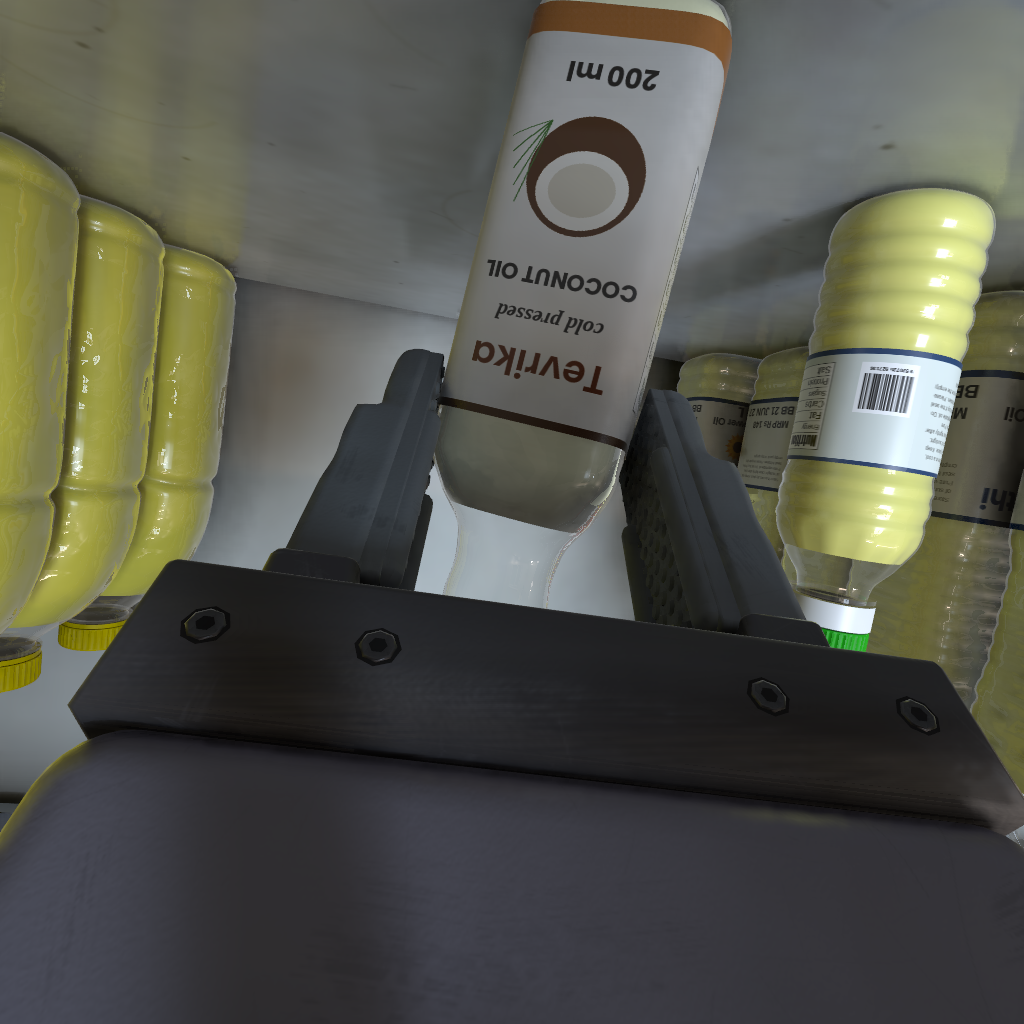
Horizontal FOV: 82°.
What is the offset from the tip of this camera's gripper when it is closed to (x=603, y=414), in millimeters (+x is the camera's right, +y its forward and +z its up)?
(13, -29, -4)

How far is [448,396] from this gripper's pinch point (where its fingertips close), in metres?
0.03

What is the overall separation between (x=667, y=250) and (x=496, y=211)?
0.124ft

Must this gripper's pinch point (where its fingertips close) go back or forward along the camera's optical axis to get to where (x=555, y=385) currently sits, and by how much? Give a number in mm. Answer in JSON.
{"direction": "back", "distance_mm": 27}

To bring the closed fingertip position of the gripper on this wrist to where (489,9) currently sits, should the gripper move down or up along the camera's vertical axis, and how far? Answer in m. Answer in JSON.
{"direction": "up", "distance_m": 0.096}

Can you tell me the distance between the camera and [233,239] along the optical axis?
362 millimetres

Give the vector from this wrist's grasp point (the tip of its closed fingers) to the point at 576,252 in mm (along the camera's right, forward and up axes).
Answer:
(7, -29, 30)

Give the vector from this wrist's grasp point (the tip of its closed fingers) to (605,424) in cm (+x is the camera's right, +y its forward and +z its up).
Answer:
(1.3, -2.8, -0.6)

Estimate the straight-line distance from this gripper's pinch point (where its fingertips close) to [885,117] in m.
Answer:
0.12

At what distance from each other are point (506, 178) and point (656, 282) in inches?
1.57

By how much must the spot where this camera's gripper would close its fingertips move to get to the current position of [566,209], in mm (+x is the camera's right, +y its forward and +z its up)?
(5, -28, 40)

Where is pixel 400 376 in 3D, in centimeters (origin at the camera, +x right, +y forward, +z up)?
(-2.4, 12.7, 3.0)

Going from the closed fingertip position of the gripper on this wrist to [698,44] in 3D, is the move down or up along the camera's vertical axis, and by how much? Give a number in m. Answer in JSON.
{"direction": "up", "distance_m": 0.070}

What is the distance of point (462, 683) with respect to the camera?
60mm

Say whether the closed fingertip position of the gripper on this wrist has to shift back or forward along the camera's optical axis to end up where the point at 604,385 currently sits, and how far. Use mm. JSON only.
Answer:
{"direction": "back", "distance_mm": 29}

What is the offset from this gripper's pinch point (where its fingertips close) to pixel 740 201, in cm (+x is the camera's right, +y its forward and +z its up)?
(7.7, 6.2, 9.0)

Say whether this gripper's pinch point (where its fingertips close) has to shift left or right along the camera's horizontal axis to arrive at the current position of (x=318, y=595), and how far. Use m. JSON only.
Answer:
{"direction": "left", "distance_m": 0.028}

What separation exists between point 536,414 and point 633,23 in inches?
3.23

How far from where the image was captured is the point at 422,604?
6.7 centimetres

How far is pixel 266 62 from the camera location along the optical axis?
0.17m
